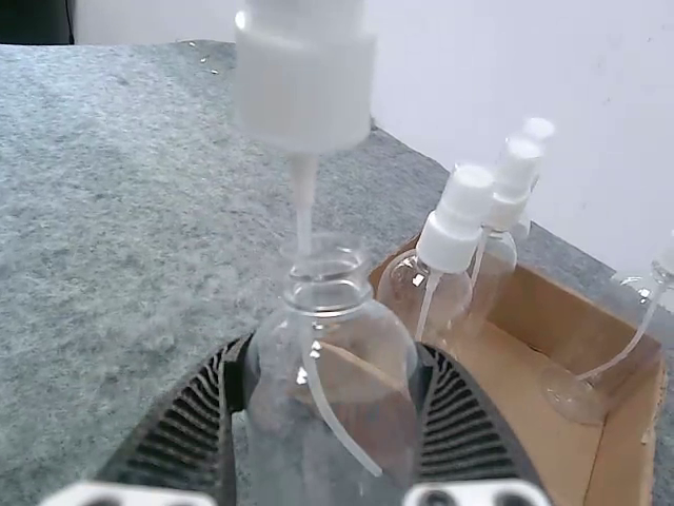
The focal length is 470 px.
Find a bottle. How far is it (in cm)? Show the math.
Location: (331, 382)
Edge pixels: (244, 370), (416, 370)
Size in pixels = 416 - 244 = 172 px
True size ≈ 4.1 cm
Distance = focal length * true size / size in pixels = 470 * 4.1 / 172 = 11.2 cm
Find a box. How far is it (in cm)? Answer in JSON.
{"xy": [588, 466], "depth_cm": 26.0}
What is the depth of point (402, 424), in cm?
11.0
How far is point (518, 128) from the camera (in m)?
0.462
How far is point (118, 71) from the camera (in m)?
0.509
